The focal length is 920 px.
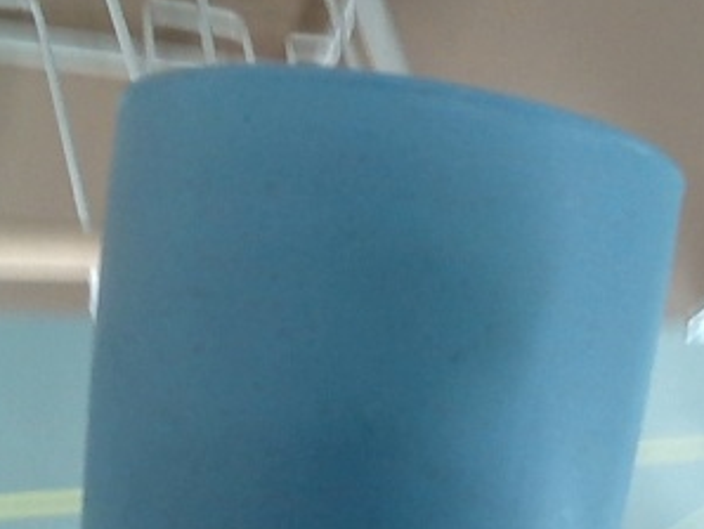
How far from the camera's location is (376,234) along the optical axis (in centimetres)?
8.4

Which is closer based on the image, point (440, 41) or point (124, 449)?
point (124, 449)

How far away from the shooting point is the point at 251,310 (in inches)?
3.44

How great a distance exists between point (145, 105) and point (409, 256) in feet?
0.11

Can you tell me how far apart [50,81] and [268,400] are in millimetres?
365

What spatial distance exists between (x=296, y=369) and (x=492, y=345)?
19 millimetres

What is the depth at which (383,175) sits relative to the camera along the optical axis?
3.30 inches

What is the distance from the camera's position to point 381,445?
0.09 metres

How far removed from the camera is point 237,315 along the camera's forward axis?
0.09 meters

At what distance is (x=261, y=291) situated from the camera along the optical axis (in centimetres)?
8.7

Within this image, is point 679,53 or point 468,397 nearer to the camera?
point 468,397

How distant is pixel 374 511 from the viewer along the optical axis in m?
0.09

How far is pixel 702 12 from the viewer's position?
0.51 m

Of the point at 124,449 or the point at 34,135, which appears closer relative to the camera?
the point at 124,449

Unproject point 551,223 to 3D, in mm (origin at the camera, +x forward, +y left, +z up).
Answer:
(88, -19, 4)

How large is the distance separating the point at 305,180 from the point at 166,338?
0.02 m

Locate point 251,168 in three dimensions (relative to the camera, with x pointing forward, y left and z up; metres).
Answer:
(0.087, 0.009, 0.009)
